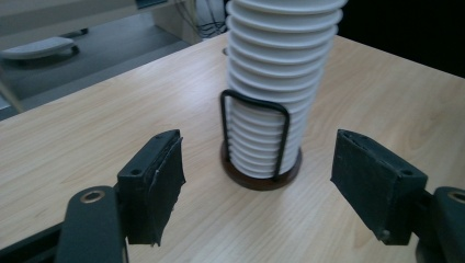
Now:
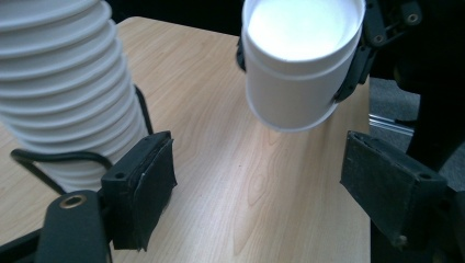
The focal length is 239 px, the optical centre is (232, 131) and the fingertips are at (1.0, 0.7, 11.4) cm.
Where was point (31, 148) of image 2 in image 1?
[233, 85]
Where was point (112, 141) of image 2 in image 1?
[297, 103]
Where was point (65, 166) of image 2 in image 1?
[252, 110]
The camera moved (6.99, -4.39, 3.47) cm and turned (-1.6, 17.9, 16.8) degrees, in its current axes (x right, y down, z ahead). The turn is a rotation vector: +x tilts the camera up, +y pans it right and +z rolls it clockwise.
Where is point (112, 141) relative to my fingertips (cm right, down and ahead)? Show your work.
Same point in image 1: (297, 103)
Lens distortion: small
Corrected for the turn = (297, 103) rotated by (1.6, -17.9, -16.8) degrees = (210, 91)
Shift in x = 210 - 112 = 98 px
Pixels from centre = 210 - 232 = -22 px
Depth = (focal length · move right - pixels from centre · move ahead) / shift = (239 · 6.99 - (-22) · 3.47) / 98 = (1670.61 - (-76.34)) / 98 = 1746.95 / 98 = 17.8 cm
Right of the camera = (x - centre x) · depth / focal length = (112 - 232) · 17.8 / 239 = -8.9 cm
Down from the camera = (y - centre y) · depth / focal length = (141 - 131) · 17.8 / 239 = 0.7 cm
Offset = (right, down, depth) - fingertips = (-8.9, 0.7, 17.8) - (1.0, 0.7, 11.4) = (-9.9, 0.0, 6.4) cm
Would the fingertips close on that exact spot? no
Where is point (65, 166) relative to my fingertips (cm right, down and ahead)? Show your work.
Same point in image 1: (252, 110)
Lens distortion: small
Corrected for the turn = (252, 110) rotated by (1.6, -17.9, -16.8) degrees = (169, 109)
Shift in x = 169 - 65 = 104 px
Pixels from centre = 169 - 232 = -63 px
Depth = (focal length · move right - pixels from centre · move ahead) / shift = (239 · 6.99 - (-63) · 3.47) / 104 = (1670.61 - (-218.61)) / 104 = 1889.22 / 104 = 18.2 cm
Right of the camera ≈ -12.9 cm
Down from the camera ≈ 2.7 cm
Offset = (right, down, depth) - fingertips = (-12.9, 2.7, 18.2) - (1.0, 0.7, 11.4) = (-13.9, 2.0, 6.8) cm
Would the fingertips close on that exact spot? no
